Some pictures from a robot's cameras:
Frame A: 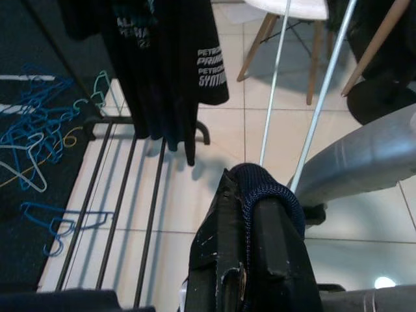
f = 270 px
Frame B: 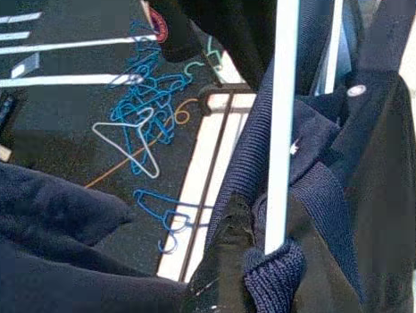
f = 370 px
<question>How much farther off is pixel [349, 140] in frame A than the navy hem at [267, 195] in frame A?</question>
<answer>35.5 centimetres.</answer>
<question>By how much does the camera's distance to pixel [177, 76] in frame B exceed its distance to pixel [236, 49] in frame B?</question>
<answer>Depth difference is 51.8 centimetres.</answer>
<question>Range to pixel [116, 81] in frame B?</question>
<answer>That's 133.3 centimetres.</answer>
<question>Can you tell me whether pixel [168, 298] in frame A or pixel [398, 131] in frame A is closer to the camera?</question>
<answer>pixel [398, 131] in frame A</answer>
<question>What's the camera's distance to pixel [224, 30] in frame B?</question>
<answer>Around 67.9 centimetres.</answer>
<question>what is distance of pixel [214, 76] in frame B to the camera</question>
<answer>Close to 101.8 centimetres.</answer>
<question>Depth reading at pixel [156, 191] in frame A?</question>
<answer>85.4 centimetres or so.</answer>
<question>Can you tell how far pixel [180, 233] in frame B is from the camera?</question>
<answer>Roughly 98.1 centimetres from the viewpoint.</answer>
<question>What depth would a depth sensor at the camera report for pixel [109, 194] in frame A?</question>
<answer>It's about 92.1 centimetres away.</answer>
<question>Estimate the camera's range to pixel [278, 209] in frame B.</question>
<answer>Maybe 6.7 centimetres.</answer>
